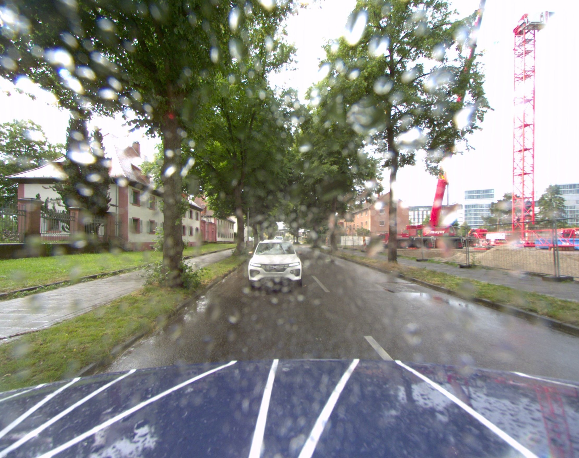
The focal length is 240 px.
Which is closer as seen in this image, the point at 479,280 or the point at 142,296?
the point at 142,296

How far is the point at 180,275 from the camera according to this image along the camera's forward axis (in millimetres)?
6234

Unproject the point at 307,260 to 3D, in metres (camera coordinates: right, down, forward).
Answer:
(1.21, 2.31, 17.38)

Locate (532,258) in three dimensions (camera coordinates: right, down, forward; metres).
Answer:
(21.48, 2.72, 22.40)

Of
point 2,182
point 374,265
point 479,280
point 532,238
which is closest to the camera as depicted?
point 479,280

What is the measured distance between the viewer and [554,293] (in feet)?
22.6

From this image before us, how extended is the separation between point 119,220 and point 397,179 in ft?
79.9

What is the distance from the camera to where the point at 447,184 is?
137ft

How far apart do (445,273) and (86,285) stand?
44.5ft

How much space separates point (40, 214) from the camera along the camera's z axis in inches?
563

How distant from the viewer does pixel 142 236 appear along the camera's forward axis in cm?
2558

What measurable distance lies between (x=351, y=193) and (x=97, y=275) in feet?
74.3

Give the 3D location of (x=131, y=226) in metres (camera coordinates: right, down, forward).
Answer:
(-16.32, -0.20, 23.62)

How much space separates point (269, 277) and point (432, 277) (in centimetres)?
663

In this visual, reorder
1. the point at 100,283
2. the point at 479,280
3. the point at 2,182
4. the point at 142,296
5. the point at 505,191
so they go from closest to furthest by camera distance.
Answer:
1. the point at 142,296
2. the point at 100,283
3. the point at 479,280
4. the point at 2,182
5. the point at 505,191

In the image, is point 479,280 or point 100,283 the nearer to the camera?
point 100,283

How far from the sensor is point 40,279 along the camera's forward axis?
712 cm

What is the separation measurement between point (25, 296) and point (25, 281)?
2123mm

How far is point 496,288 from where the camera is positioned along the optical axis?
736 centimetres

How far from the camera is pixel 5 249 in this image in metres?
12.2

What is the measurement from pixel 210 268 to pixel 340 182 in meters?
18.2

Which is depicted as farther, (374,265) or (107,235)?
(107,235)

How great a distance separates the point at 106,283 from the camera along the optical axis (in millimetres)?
7701
